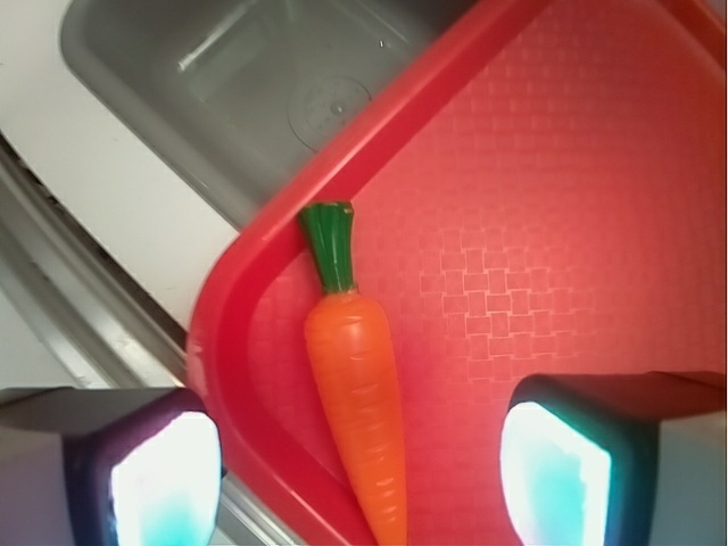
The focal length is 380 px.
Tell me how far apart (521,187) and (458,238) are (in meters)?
0.04

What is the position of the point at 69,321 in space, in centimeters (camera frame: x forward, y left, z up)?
(14.1, 10.8, -1.7)

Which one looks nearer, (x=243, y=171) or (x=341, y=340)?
(x=341, y=340)

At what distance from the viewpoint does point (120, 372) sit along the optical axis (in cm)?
13.8

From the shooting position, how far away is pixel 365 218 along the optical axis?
155 millimetres

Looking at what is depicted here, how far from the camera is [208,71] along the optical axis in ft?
0.56

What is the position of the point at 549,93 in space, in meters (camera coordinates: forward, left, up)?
(0.162, -0.092, 0.083)

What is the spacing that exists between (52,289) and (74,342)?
0.02 meters

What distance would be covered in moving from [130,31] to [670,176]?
0.863 feet

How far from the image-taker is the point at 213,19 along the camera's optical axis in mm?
174

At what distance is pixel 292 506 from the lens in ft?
0.41

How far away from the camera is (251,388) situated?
14.1cm

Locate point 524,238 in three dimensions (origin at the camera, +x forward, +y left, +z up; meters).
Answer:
(0.154, -0.075, 0.017)

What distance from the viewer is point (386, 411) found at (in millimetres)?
128

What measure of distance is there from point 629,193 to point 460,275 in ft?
0.28

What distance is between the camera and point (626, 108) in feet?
0.53

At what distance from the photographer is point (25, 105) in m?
0.16

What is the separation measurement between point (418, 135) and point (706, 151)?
0.14 m

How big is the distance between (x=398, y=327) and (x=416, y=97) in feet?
0.31
